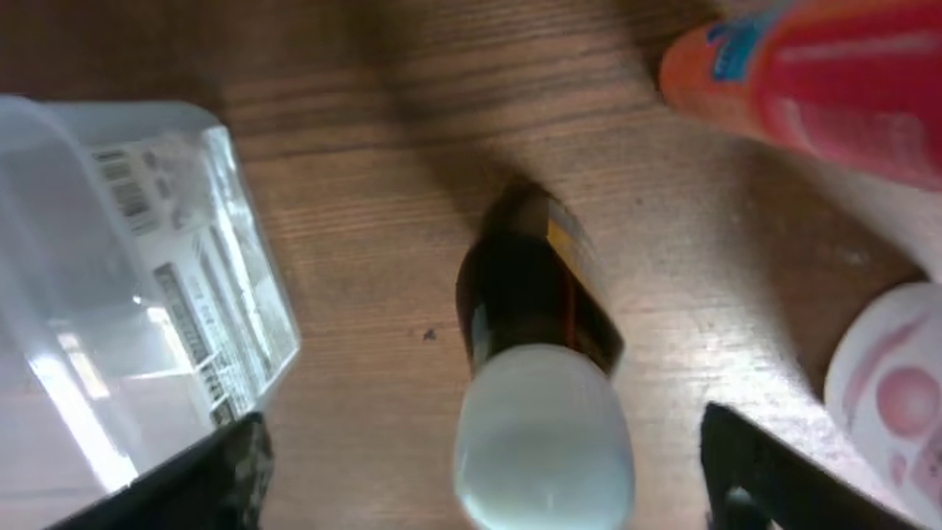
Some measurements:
fingertips → the white cap at 545,465: 2.7 cm
